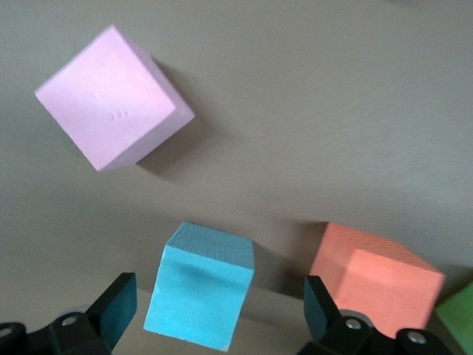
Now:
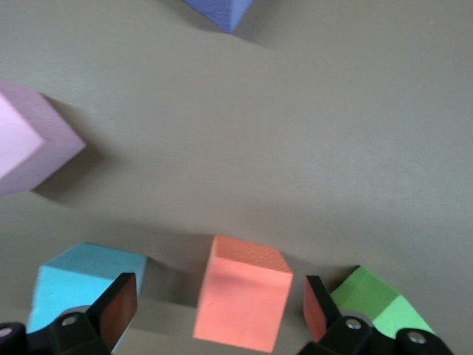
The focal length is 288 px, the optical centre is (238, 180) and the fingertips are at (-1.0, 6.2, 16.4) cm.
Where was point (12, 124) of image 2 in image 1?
[144, 87]
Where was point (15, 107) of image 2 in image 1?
[147, 69]
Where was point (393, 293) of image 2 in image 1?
out of view
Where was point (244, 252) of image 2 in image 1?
[374, 244]
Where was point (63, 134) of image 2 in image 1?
[181, 103]
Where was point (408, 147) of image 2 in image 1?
out of view
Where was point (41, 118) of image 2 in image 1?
[163, 83]
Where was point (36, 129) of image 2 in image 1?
[168, 94]
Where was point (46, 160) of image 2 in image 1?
[165, 130]
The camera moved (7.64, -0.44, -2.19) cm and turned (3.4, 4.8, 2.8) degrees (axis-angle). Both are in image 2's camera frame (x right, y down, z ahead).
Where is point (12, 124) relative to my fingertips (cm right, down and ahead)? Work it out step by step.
Same point in image 1: (144, 87)
Lens distortion: small
Without the rotation = (144, 87) rotated by (-3.4, -4.8, -2.8) degrees = (114, 108)
Disparity in x = 114 - 12 = 102 px
Pixels from centre = 114 - 238 = -124 px
Depth = (focal length * move right - pixels from centre * move ahead) / disparity = (288 * 7.64 - (-124) * (-2.19)) / 102 = (2200.32 - 271.56) / 102 = 1928.76 / 102 = 18.9 cm
Right of the camera: about -15.0 cm
Down from the camera: about -3.7 cm
Offset = (right, down, depth) - fingertips = (-15.0, -3.7, 18.9) - (-1.0, 6.2, 16.4) = (-14.0, -9.9, 2.5) cm
Would the fingertips close on that exact spot? no
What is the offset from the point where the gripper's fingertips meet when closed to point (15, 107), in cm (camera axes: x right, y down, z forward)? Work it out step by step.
Same point in image 1: (147, 69)
Lens distortion: small
Without the rotation = (147, 69) rotated by (-3.4, -4.8, -2.8) degrees = (117, 90)
Disparity in x = 117 - 15 = 102 px
Pixels from centre = 117 - 238 = -121 px
Depth = (focal length * move right - pixels from centre * move ahead) / disparity = (288 * 7.64 - (-121) * (-2.19)) / 102 = (2200.32 - 264.99) / 102 = 1935.33 / 102 = 19.0 cm
Right of the camera: about -14.9 cm
Down from the camera: about -4.9 cm
Offset = (right, down, depth) - fingertips = (-14.9, -4.9, 19.0) - (-1.0, 6.2, 16.4) = (-13.9, -11.1, 2.6) cm
Would the fingertips close on that exact spot? no
